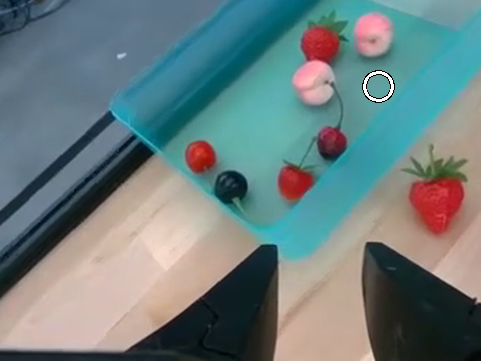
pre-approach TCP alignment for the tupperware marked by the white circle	7.7 centimeters right / 0.9 centimeters up
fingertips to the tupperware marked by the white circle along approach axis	27.2 centimeters
